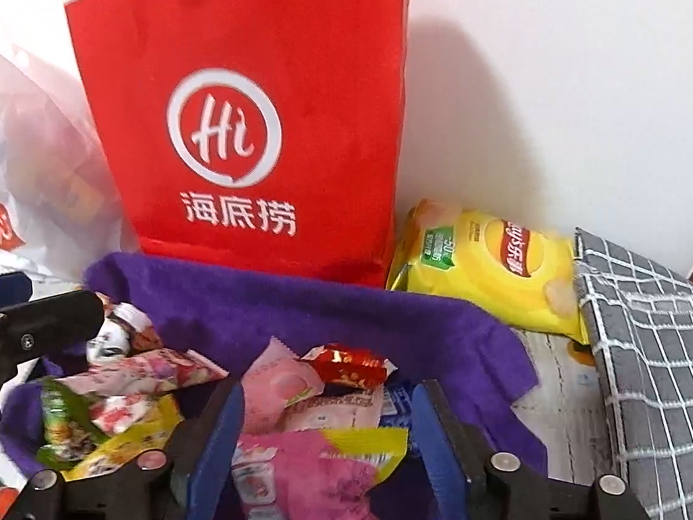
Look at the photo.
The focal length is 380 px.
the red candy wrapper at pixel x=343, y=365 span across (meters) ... 0.023
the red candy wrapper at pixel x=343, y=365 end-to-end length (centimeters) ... 5.5
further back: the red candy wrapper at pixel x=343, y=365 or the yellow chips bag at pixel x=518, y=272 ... yellow chips bag
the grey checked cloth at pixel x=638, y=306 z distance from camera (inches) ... 11.1
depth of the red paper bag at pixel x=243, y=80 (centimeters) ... 19.3
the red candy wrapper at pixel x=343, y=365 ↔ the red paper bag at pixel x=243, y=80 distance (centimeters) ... 17.9
